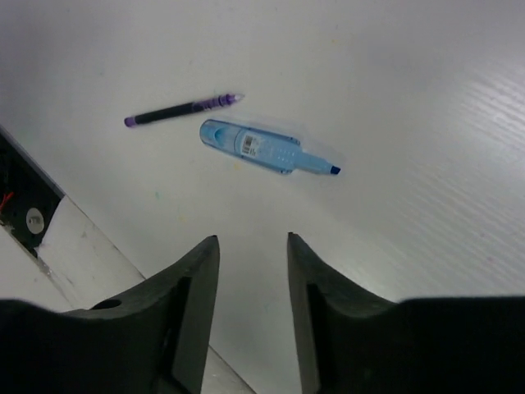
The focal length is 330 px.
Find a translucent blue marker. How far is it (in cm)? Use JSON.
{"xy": [277, 152], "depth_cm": 23.4}
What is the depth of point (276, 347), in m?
0.255
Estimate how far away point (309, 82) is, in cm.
23.1
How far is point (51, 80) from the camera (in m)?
0.346
